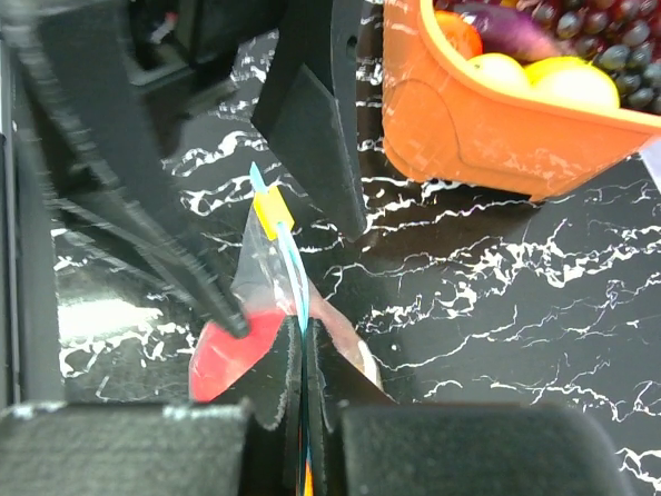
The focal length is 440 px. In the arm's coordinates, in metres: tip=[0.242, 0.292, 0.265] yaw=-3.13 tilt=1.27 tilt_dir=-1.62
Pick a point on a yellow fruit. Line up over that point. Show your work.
Yellow fruit: pixel (585, 85)
Spot straight below the gripper: (251, 402)
Error right in the picture: about 0.259 m
Error up in the picture: about 0.245 m
Picture right, in the arm's axes = (cos(yaw), sin(yaw)) = (cos(-3.13), sin(-3.13)) = (-1.000, -0.012)
Picture up, in the arm's axes = (-sin(yaw), cos(yaw)) = (0.012, -1.000)
Move = error right * picture right + error up * picture up = 0.259 * (-1.000, -0.012) + 0.245 * (0.012, -1.000) = (-0.256, -0.248) m
Goal = tip + move = (0.242, 0.292) + (-0.256, -0.248) = (-0.014, 0.044) m
Length of the move = sqrt((-0.256)^2 + (-0.248)^2) = 0.356 m
Lined up before the move (within 0.02 m)? 0.356 >= 0.02, so no
